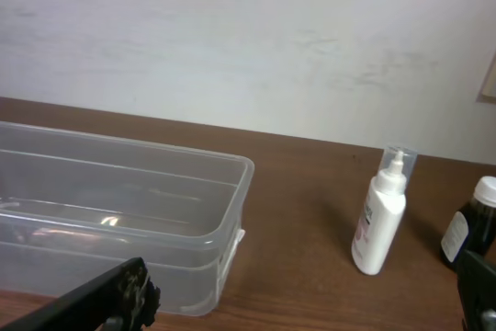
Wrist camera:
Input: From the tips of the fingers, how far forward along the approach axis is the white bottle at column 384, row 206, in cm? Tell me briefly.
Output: That'd be 16.8 cm.
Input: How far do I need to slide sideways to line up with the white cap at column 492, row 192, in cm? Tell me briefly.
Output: 20.3 cm right or so.
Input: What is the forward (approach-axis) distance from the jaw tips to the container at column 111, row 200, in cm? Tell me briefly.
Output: Approx. 22.9 cm.
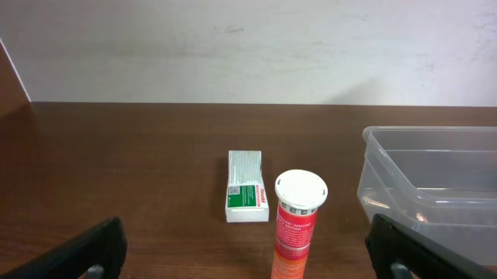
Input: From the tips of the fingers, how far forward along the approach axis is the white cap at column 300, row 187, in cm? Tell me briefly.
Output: That'd be 6.2 cm.
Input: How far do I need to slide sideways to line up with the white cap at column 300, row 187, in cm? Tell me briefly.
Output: 3.4 cm right or so.
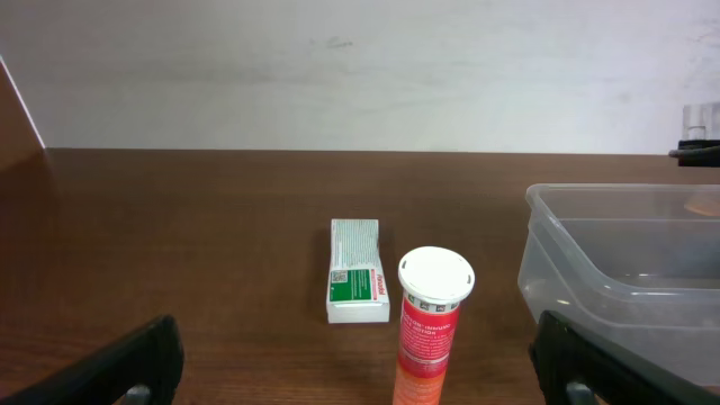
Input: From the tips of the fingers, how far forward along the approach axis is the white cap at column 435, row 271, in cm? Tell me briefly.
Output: That'd be 6.3 cm.
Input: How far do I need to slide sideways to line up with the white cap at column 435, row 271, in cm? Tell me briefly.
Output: 3.4 cm right or so.
